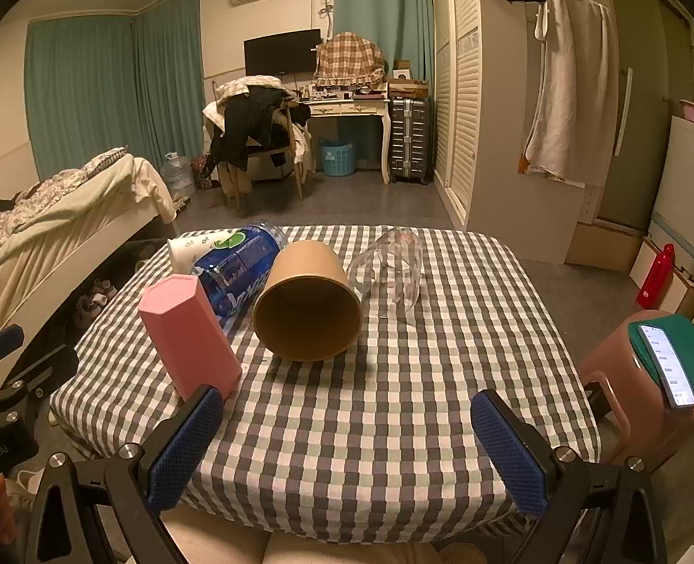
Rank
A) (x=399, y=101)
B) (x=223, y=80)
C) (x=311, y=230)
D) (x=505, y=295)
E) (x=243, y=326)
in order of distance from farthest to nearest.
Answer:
(x=223, y=80) > (x=399, y=101) > (x=311, y=230) > (x=505, y=295) > (x=243, y=326)

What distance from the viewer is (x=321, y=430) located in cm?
20.0

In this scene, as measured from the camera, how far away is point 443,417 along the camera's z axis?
204 millimetres

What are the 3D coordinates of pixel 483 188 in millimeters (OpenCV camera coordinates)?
(602, -424, 1183)

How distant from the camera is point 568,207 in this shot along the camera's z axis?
1131 millimetres

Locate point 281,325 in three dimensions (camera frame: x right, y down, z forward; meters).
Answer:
(-0.061, 0.040, 0.270)

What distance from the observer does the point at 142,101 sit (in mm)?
2487

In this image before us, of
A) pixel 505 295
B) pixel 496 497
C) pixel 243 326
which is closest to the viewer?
pixel 496 497

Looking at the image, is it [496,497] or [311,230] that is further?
[311,230]

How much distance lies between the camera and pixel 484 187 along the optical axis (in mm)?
1179

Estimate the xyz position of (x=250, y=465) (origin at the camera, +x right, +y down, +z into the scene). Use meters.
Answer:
(-0.069, 0.129, 0.174)

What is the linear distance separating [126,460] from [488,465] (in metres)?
0.214

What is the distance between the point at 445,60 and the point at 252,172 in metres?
1.819

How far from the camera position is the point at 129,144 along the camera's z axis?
2.547m

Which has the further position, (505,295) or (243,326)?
(505,295)

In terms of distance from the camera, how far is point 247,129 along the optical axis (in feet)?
4.840

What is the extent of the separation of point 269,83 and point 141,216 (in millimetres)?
1083

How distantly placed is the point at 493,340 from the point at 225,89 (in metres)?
1.866

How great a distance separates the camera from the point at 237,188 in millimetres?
1971

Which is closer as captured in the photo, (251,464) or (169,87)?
(251,464)

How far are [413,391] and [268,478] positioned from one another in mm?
132

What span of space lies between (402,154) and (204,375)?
2.361 m

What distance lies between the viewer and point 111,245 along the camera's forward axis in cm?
110.9
